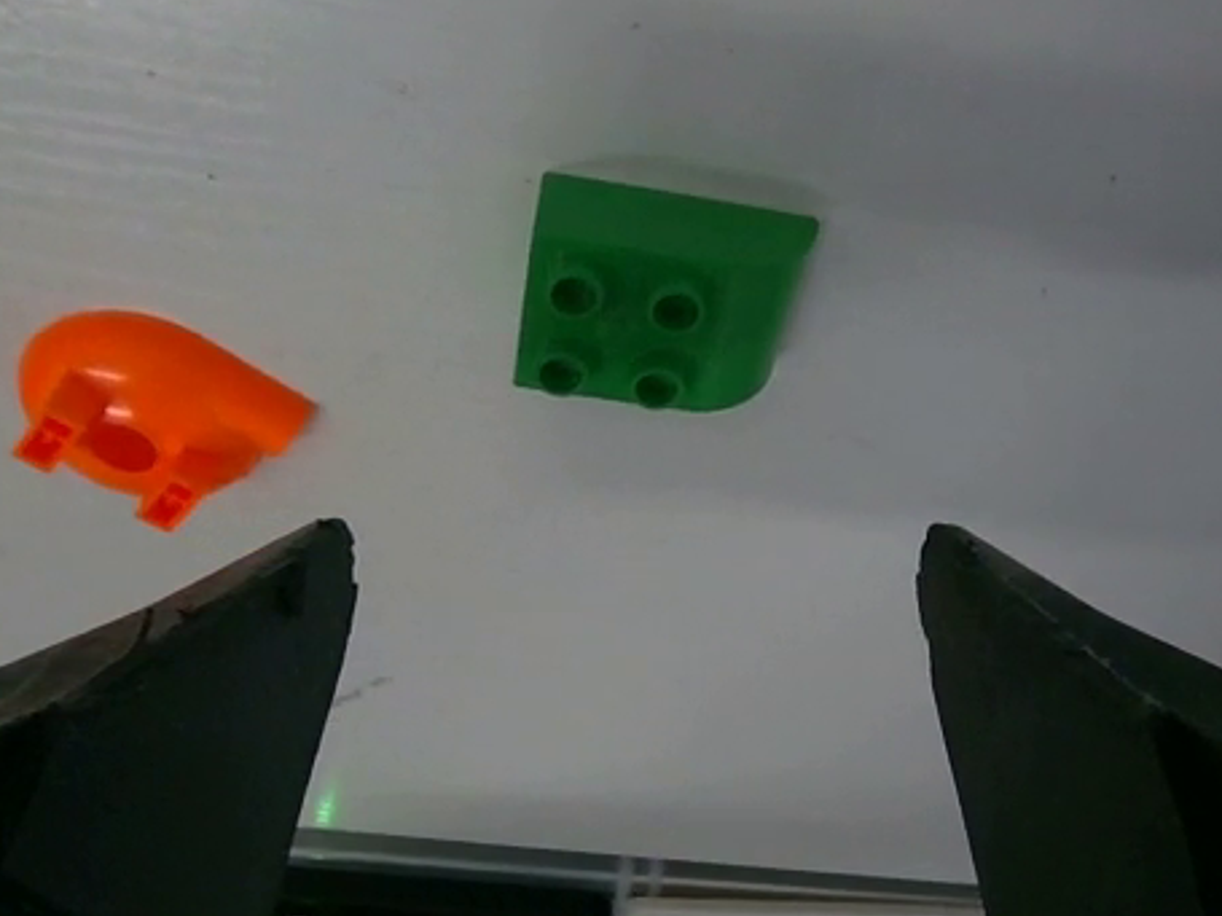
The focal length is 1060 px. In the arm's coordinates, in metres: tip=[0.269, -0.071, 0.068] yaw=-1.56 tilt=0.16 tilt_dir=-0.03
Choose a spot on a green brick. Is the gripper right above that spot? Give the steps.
Green brick: at (662, 286)
Going straight down, the gripper lands at: (636, 385)
Offset right in the picture ~ 0.004 m
Offset up in the picture ~ 0.020 m
Picture right, in the arm's axes = (cos(yaw), sin(yaw)) = (cos(-1.56), sin(-1.56)) = (0.011, -1.000)
Picture up, in the arm's axes = (-sin(yaw), cos(yaw)) = (1.000, 0.011)
Move = offset right * picture right + offset up * picture up = 0.004 * (0.011, -1.000) + 0.020 * (1.000, 0.011) = (0.020, -0.004) m
Target = tip + move = (0.269, -0.071) + (0.020, -0.004) = (0.289, -0.075) m
Distance to move = sqrt(0.020**2 + (-0.004)**2) = 0.02040 m
Lined up (within 0.02 m)? 0.02040 >= 0.02, so no
